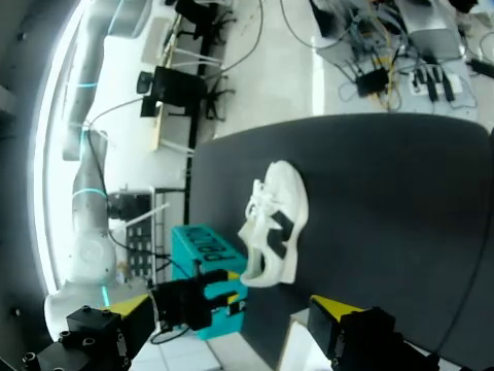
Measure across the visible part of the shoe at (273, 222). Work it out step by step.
True size ≈ 27.7 cm
Opposite edges: (260, 286), (286, 161)
Apparent size = √((286 - 260)² + (286 - 161)²) = 128 px
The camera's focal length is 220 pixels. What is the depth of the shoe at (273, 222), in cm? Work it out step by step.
Depth = focal length · true size / apparent size = 220 · 27.7 / 128 = 47.6 cm
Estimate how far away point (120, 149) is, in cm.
277.6
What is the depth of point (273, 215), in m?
0.445
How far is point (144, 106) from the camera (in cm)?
261.1
